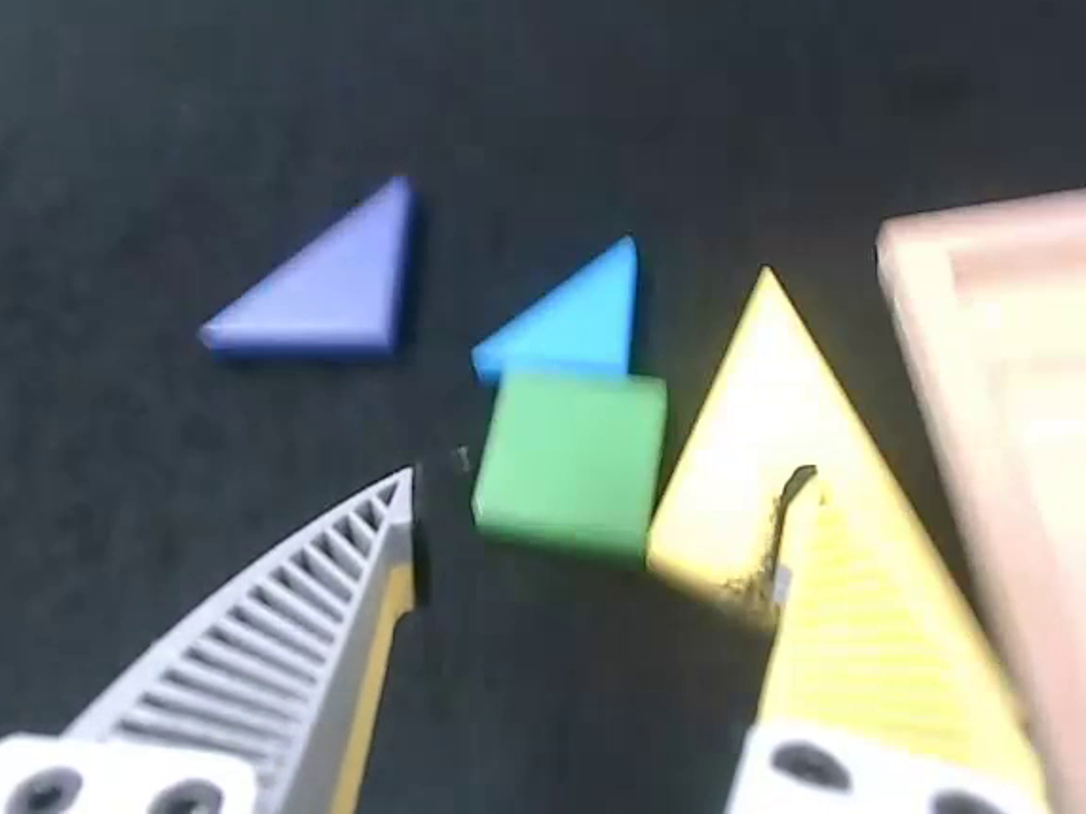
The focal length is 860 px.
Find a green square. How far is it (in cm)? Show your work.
Position in the image: (570, 462)
Endpoints: (486, 443), (655, 472)
Apparent size = √((655 − 486)² + (472 − 443)²) = 171 px
Actual size ≈ 3.5 cm
Depth = focal length × actual size / apparent size = 860 × 3.5 / 171 = 17.6 cm
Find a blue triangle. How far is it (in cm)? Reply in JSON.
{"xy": [329, 302], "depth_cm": 20.8}
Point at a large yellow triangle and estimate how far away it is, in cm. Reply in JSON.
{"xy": [777, 414], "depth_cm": 17.5}
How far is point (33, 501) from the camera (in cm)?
20.3
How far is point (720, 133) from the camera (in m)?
0.22
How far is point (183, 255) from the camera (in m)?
0.23
